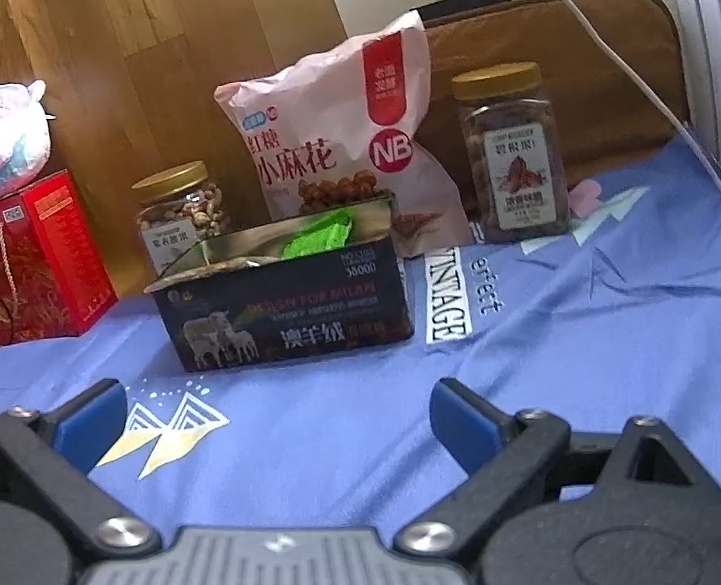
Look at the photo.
Input: Identify the one closer to the camera: the spot at (191,408) or the spot at (90,211).
Output: spot at (191,408)
Input: How far off is the spot at (489,196) from whoever took this picture? Measure in cm.
Output: 48.7
Input: Which lies at the greater depth: the spot at (648,235) or the spot at (46,5)?
Output: spot at (46,5)
Input: dist the spot at (648,235) to the spot at (191,408)? Measure in cm.
Output: 40.7
